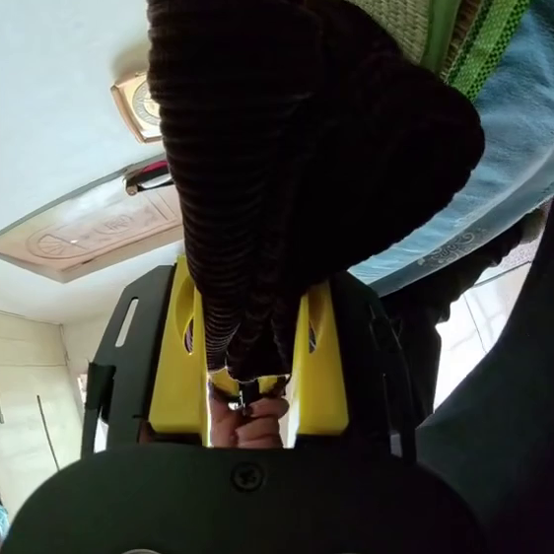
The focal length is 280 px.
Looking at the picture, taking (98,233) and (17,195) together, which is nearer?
(17,195)

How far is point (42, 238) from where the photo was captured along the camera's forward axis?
1815 millimetres

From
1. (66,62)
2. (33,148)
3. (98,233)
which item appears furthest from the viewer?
(98,233)

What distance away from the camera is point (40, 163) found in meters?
1.160

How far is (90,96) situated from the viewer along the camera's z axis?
0.971 meters

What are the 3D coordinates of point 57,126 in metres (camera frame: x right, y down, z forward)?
(-1.117, -0.772, 1.018)

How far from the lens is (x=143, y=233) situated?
2.528 m

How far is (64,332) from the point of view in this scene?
152.44 inches

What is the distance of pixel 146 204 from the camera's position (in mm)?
2079

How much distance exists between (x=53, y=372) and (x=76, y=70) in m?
4.462

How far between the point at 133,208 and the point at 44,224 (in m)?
0.749

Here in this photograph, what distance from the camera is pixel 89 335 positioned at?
12.872 ft

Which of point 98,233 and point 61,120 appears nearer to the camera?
point 61,120

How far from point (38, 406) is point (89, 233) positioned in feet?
9.757

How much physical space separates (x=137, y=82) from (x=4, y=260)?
85.51 inches

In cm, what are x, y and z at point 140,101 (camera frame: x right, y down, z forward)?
(-65.5, -86.2, 109.1)

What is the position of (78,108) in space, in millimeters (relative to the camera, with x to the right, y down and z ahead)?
(-968, -831, 996)

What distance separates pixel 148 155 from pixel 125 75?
2.033 feet

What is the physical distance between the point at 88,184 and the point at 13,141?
0.628 m

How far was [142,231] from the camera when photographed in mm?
2476

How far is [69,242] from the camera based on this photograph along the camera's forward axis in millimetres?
2088

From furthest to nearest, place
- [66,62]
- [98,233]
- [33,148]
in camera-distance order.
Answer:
[98,233], [33,148], [66,62]

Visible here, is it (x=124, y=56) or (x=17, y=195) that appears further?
(x=17, y=195)
